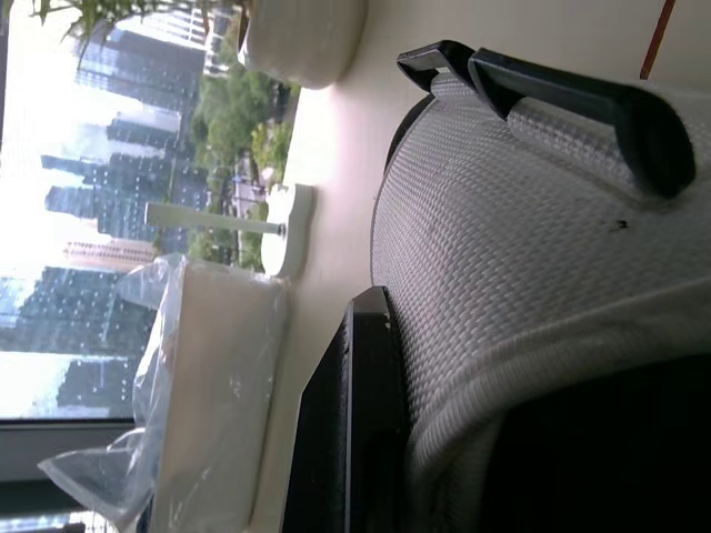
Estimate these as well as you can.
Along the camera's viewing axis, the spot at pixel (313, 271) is 39.2cm out.
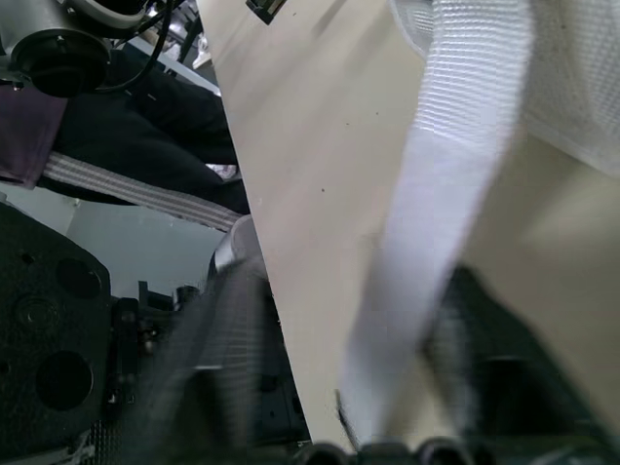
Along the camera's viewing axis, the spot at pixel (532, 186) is 9.9cm out.
